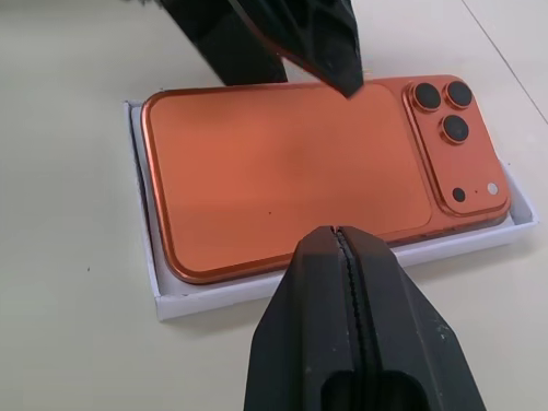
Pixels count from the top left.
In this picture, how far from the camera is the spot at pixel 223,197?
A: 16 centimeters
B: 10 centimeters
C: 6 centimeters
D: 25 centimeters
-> A
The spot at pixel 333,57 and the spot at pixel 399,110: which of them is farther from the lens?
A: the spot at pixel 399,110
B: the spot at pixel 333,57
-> A
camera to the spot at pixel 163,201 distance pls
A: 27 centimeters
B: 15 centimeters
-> B
